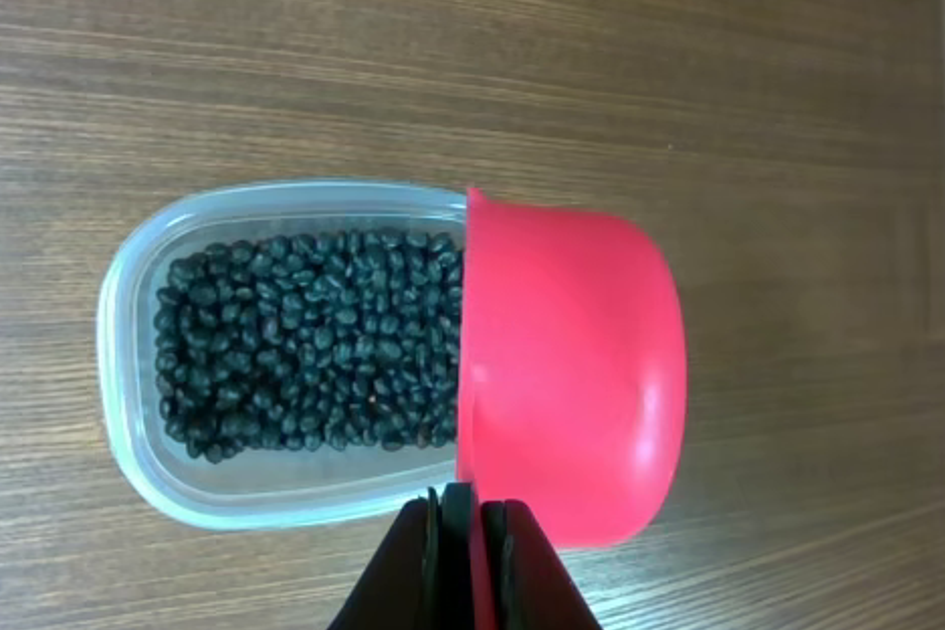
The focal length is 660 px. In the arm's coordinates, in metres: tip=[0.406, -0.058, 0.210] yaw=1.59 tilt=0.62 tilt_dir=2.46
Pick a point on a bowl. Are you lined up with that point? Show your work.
Bowl: at (269, 487)
Where the gripper would land, going straight down: (466, 532)
Offset right in the image ≈ -0.006 m
Offset up in the image ≈ -0.034 m, after correcting for the viewing angle (in raw pixels, the point is above the landing spot)
Image right, in the arm's axes = (cos(yaw), sin(yaw)) = (cos(1.59), sin(1.59)) = (-0.019, 1.000)
Image up, in the arm's axes = (-sin(yaw), cos(yaw)) = (-1.000, -0.019)
Move = offset right × image right + offset up × image up = -0.006 × (-0.019, 1.000) + (-0.034) × (-1.000, -0.019) = (0.034, -0.005) m
Goal = tip + move = (0.406, -0.058) + (0.034, -0.005) = (0.440, -0.063) m
Length of the move = √(0.034² + (-0.005)²) = 0.034 m
Lined up (within 0.02 m)? 0.034 ≥ 0.02, so no
